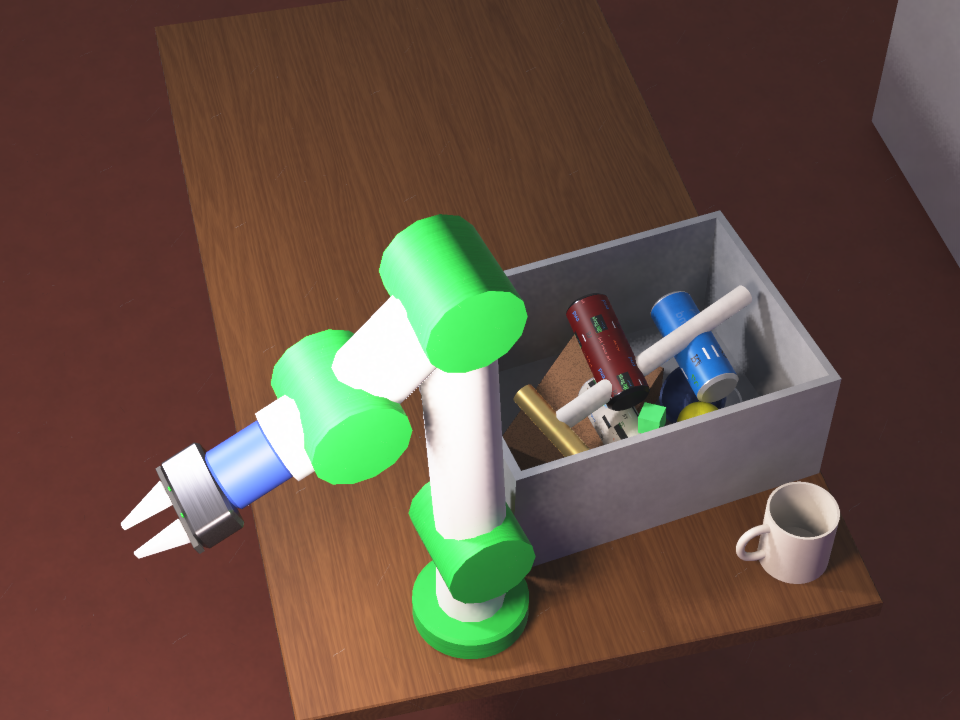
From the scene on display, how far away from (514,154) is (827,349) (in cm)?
98.5

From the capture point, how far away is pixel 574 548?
2.089 meters

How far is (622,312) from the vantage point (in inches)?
90.22

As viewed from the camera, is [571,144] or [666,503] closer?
[666,503]

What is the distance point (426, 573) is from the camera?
203.1 centimetres

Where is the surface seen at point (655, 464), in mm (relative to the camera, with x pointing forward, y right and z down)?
(2031, 197, 117)

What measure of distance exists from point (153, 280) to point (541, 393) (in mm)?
1412

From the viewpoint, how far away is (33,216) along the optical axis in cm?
352.2

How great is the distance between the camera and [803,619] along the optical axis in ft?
6.695

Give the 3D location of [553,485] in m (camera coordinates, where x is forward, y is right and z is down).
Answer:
(1.983, 0.080, 0.137)

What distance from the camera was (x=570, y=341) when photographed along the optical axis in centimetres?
224.7

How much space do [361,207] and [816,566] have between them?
82.4 centimetres

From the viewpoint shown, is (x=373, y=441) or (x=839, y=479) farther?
(x=839, y=479)

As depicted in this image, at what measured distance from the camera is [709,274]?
2.300 m

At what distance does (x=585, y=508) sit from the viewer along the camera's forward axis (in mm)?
2039

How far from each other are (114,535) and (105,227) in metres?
0.748

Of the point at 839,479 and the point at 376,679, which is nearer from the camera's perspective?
the point at 376,679
